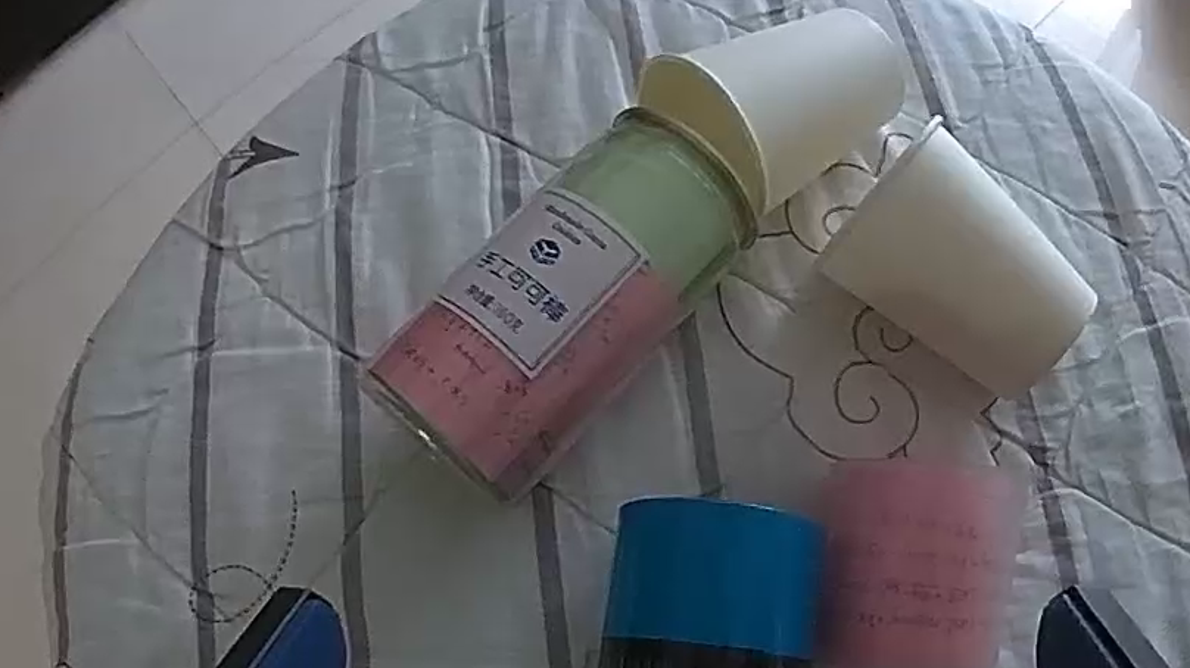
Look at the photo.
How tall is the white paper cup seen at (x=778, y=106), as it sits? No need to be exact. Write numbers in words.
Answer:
Seven centimetres.
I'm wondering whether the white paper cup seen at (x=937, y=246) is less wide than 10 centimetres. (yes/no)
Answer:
Yes.
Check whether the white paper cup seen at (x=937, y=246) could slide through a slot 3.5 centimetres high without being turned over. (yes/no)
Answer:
No.
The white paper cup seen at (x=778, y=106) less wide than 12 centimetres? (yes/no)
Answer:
Yes.
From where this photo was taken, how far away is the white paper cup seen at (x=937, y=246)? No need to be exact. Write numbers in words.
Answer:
Thirty centimetres.
